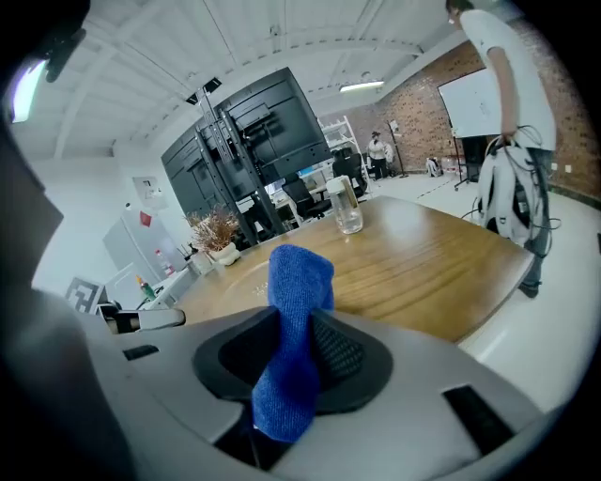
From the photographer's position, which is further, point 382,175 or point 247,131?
point 382,175

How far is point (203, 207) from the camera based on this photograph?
3.054 feet

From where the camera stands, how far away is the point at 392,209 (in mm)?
425

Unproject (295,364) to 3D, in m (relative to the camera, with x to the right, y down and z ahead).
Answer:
(-0.002, 0.095, 0.087)

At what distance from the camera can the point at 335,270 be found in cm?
29.7

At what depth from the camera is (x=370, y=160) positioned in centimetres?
356.2

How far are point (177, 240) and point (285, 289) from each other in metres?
2.303

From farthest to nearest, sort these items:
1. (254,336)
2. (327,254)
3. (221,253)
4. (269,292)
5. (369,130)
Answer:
(369,130)
(221,253)
(327,254)
(269,292)
(254,336)

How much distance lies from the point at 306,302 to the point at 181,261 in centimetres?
207.1

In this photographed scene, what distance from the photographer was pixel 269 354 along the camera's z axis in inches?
3.37

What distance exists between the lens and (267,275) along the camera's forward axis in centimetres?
38.2

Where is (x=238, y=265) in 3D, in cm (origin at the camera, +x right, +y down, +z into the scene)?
(-24.9, 11.1, 56.6)

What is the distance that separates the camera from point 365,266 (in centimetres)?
26.6

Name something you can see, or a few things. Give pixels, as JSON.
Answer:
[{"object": "person", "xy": [502, 104]}]

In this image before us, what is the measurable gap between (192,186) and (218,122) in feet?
1.648

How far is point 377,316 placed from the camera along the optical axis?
168 millimetres

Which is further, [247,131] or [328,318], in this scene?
[247,131]

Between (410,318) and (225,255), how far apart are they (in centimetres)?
65.4
